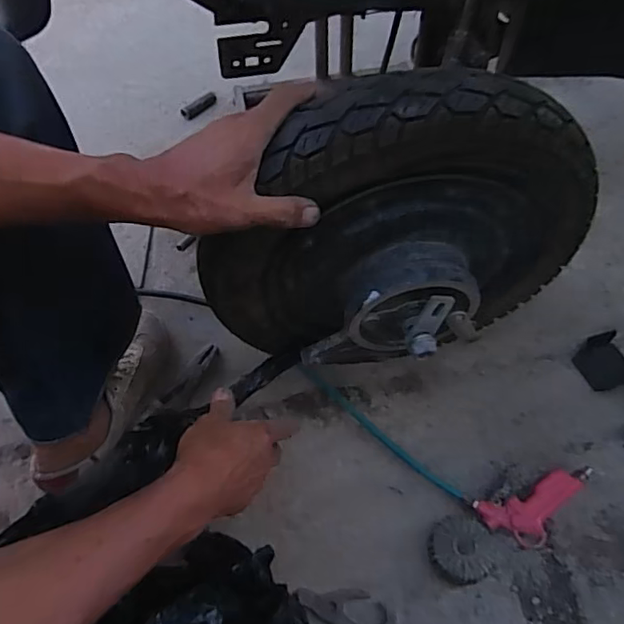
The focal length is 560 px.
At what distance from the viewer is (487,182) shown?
457 mm

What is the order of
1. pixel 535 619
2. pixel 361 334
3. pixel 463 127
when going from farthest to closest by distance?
pixel 535 619 → pixel 361 334 → pixel 463 127

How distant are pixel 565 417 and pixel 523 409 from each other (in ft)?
0.18

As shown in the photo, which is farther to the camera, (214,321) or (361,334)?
(214,321)

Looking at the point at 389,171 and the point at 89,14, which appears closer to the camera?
the point at 389,171

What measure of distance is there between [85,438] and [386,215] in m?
0.45

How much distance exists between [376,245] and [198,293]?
45.6 centimetres

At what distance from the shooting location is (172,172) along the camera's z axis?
1.338ft

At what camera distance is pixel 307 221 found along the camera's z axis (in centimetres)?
43.5

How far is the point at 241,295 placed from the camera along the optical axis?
0.54 m

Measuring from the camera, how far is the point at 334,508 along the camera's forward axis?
0.69 meters

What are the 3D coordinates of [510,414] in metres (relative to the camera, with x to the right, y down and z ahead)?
(0.268, 0.139, 0.749)

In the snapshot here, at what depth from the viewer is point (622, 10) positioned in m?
0.58

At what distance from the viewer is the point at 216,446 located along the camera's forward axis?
1.508 feet

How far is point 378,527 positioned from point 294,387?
0.706 ft

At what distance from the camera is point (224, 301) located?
543 millimetres

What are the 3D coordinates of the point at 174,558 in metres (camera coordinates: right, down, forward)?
(-0.152, 0.274, 0.613)

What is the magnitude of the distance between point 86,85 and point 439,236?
1048 mm

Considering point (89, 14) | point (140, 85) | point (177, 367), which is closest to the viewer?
point (177, 367)

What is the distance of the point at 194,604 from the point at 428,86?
507 millimetres

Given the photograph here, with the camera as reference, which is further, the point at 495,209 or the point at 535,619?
the point at 535,619

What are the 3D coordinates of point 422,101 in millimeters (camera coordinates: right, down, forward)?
(78, -149, 394)

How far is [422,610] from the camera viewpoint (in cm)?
61.7
